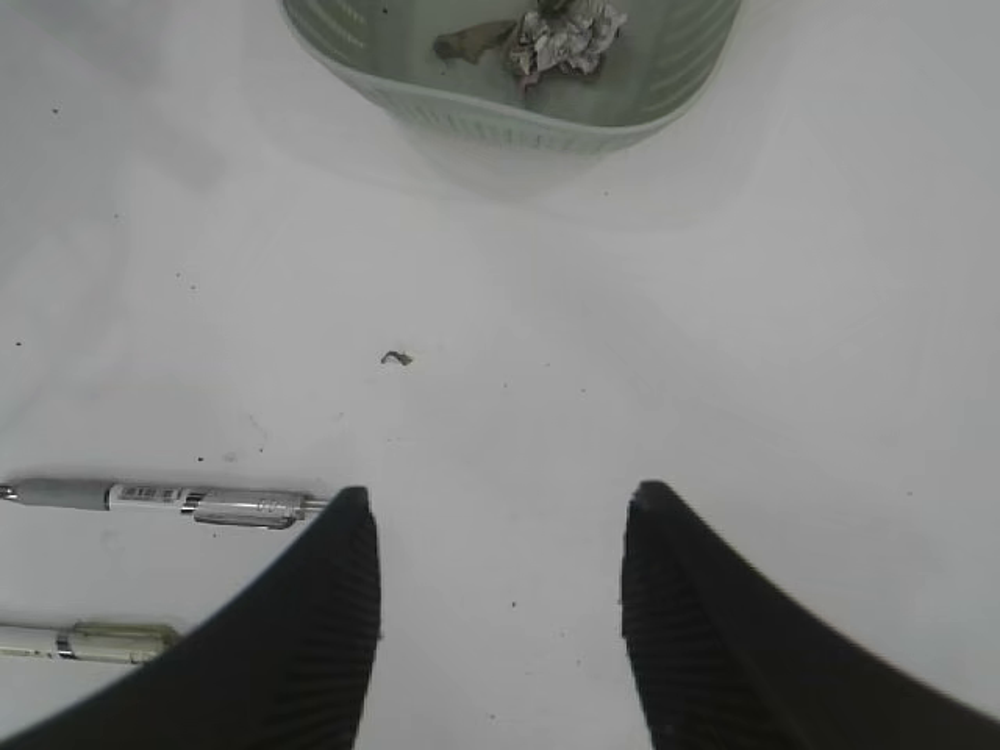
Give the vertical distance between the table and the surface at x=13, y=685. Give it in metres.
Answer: roughly 0.000 m
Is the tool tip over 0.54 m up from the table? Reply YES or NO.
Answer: NO
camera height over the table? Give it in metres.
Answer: roughly 0.340 m
